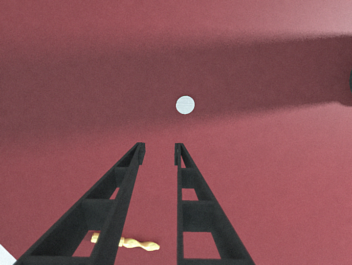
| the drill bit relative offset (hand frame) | Left by 2.3 in, down by 8.5 in, forward by 3.7 in |
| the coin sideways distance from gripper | Right by 0.7 in |
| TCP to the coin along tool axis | 4.4 in |
